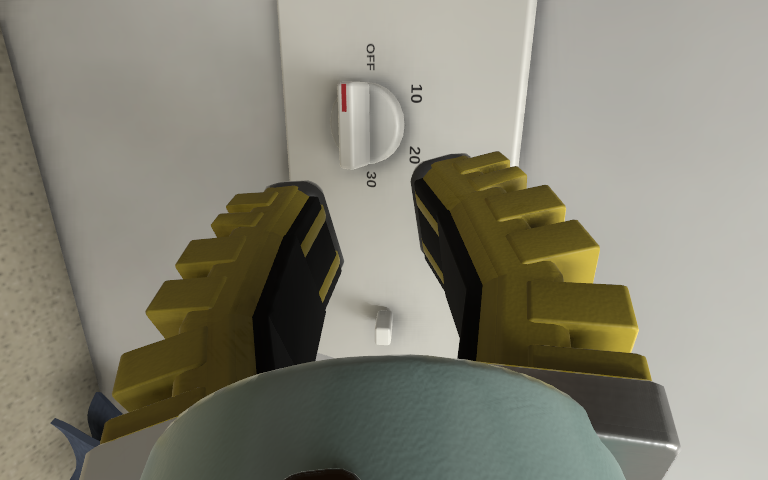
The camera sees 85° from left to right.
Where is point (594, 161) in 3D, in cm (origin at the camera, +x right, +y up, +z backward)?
(8.4, 3.1, -16.7)

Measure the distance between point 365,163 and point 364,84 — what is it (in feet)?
0.110

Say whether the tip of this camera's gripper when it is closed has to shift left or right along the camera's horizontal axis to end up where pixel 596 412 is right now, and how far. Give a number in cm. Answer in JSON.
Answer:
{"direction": "right", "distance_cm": 2.9}

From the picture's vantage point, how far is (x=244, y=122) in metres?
0.239

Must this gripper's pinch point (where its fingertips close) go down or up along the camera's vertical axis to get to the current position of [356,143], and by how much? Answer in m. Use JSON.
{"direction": "up", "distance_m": 0.040}

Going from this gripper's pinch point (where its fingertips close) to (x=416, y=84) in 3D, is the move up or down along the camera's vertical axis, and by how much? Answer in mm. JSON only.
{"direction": "up", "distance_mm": 66}

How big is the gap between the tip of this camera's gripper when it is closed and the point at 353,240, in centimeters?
10.5

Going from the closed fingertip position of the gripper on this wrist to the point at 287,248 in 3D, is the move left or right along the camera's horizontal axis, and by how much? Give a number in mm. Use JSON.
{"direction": "left", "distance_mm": 20}

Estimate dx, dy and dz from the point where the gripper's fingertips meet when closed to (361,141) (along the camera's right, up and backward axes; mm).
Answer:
(-7, 42, -65)

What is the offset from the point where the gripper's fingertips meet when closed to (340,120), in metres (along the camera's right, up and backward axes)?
(-0.016, 0.049, -0.059)

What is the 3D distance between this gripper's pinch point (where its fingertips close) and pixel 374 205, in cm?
9.3

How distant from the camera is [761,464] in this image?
0.570 feet

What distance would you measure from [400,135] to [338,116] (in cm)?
2.9

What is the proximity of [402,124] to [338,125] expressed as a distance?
0.101 ft

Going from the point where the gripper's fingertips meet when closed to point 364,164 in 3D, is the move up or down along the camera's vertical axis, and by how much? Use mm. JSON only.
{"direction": "up", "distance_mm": 33}

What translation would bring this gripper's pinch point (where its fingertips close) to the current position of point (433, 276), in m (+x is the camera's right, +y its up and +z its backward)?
(0.027, -0.019, -0.089)

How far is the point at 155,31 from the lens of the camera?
0.814ft

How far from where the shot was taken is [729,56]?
5.52 inches

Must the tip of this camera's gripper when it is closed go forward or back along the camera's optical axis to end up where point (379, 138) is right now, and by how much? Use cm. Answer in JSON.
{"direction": "forward", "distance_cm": 7.0}

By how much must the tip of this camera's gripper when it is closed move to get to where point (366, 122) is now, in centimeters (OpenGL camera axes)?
(-0.5, 5.1, -6.6)
